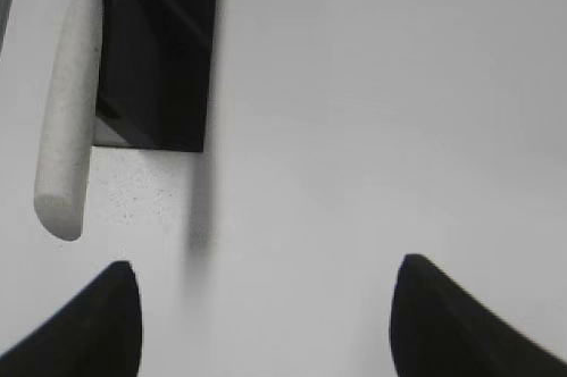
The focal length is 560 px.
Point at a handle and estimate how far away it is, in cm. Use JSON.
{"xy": [67, 134], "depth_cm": 24.4}
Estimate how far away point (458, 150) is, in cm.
38.7
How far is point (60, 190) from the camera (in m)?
0.24
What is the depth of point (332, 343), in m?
0.37
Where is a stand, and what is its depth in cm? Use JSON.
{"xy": [164, 59], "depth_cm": 38.0}
